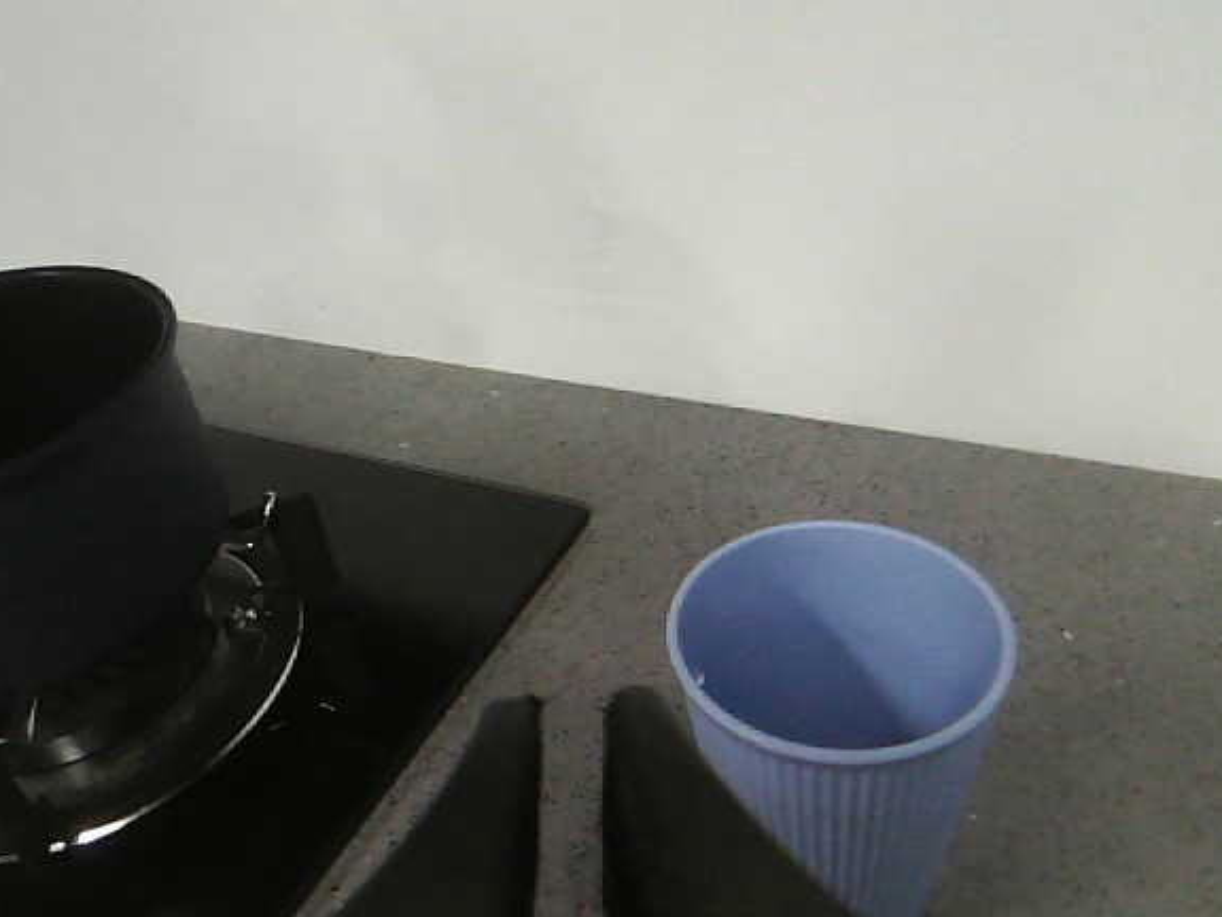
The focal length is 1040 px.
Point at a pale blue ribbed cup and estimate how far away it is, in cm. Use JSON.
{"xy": [845, 652], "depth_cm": 30.2}
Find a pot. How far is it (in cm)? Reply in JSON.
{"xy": [56, 487], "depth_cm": 30.9}
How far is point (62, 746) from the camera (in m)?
0.373
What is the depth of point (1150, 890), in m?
0.306
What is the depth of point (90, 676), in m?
0.375
